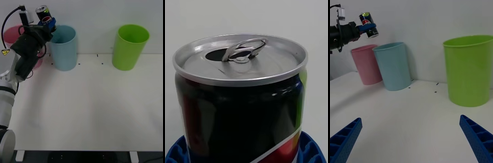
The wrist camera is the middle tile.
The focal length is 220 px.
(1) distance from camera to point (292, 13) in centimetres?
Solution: around 24.4 centimetres
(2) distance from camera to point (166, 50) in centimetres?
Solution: around 21.4 centimetres
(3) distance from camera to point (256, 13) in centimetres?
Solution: around 22.9 centimetres
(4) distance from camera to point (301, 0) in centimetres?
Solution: around 24.0 centimetres
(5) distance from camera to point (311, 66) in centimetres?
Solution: around 28.5 centimetres
